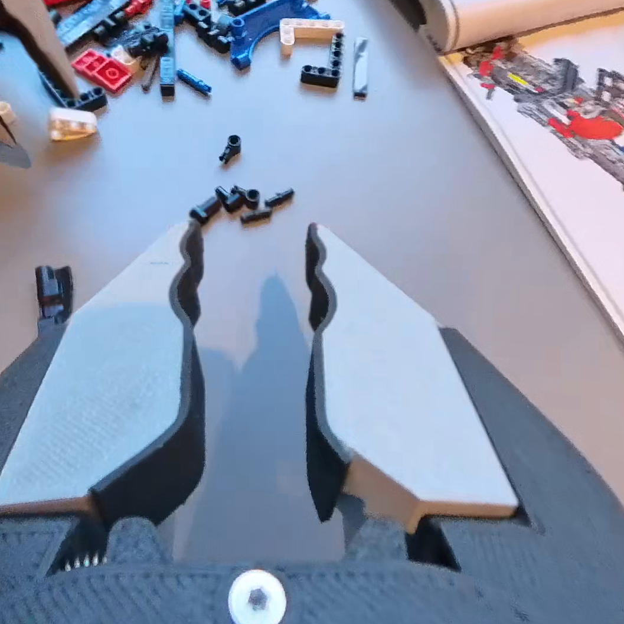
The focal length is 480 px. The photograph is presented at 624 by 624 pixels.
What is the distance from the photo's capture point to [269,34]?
0.285 metres

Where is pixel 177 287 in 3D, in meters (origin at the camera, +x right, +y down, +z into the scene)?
(-0.030, -0.006, 0.102)

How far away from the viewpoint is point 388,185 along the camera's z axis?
256mm

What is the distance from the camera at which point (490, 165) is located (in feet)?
0.895

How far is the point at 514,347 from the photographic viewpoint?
0.233 m

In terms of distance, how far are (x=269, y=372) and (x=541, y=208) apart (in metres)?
0.167

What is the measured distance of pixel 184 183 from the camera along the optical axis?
0.236 m

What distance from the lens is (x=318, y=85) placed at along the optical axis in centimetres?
27.5

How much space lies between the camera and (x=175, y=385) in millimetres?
79

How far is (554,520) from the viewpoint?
0.224 feet

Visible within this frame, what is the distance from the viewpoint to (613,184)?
27.4cm

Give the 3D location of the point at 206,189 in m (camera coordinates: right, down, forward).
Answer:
(-0.056, -0.065, 0.237)

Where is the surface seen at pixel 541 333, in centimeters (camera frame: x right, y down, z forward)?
(10.3, 0.8, 23.8)
